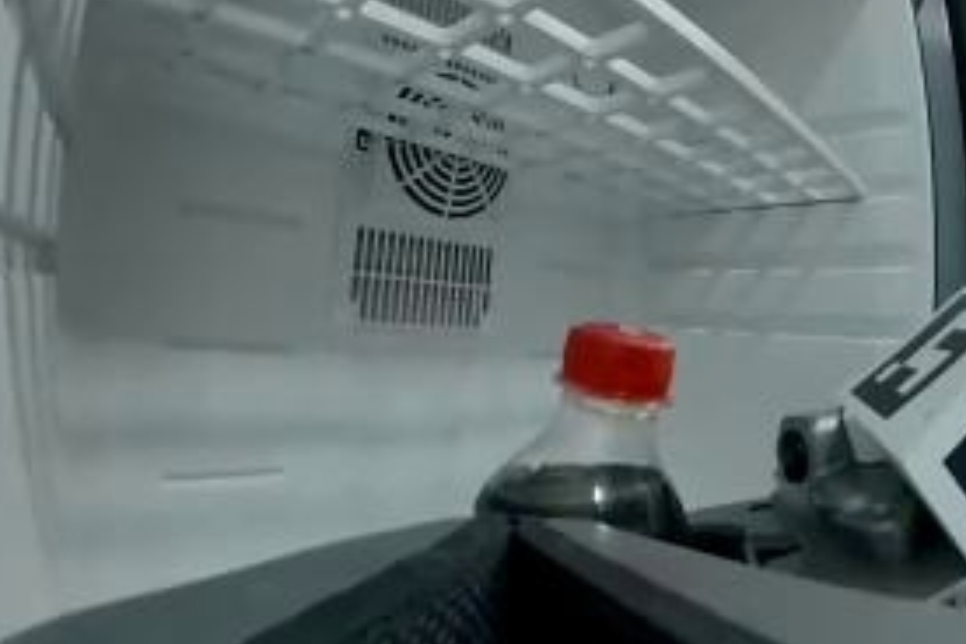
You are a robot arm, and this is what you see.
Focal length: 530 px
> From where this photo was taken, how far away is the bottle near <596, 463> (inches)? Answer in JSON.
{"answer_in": 6.2}
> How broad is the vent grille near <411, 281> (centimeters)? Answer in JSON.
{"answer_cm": 4.9}
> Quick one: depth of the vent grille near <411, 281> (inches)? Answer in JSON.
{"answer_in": 10.9}
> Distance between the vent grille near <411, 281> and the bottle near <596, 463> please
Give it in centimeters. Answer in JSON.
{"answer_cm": 15.4}
